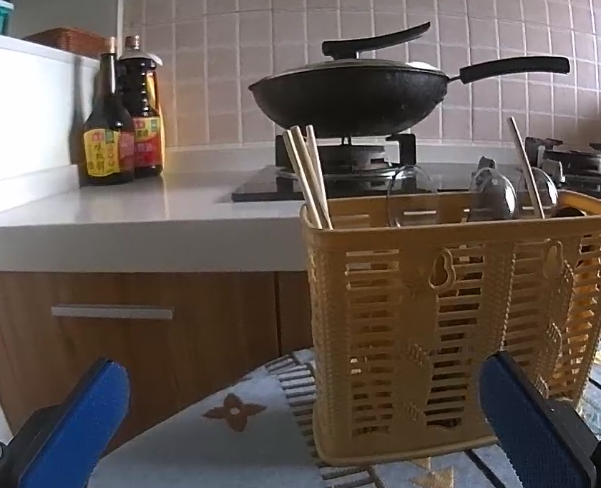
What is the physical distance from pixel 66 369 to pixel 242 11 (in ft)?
2.62

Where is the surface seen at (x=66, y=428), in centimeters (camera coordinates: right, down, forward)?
(-5.0, 3.9, 7.8)

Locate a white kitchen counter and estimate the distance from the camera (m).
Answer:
(105, 222), 0.390 m

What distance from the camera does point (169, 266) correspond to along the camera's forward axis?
39.6 centimetres

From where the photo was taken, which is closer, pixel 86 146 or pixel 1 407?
pixel 1 407

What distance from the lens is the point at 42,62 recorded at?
0.59m

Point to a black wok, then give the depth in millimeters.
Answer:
(347, 96), 548 millimeters

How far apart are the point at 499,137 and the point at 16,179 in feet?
3.19

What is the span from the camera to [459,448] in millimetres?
236

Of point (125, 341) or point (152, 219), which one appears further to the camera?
point (125, 341)

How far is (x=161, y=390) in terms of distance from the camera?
442 mm

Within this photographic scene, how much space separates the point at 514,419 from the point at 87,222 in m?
0.40

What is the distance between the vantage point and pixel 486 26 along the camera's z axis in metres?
0.86

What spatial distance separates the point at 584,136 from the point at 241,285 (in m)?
0.97

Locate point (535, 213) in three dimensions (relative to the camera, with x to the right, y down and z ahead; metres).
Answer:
(0.135, -0.017, 0.227)

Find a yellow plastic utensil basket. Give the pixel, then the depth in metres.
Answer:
(461, 323), 0.211 metres

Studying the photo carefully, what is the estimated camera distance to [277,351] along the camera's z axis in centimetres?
42.4

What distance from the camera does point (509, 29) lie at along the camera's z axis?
863 millimetres

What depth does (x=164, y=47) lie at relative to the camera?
891 mm

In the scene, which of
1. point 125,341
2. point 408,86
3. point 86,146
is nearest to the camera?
point 125,341
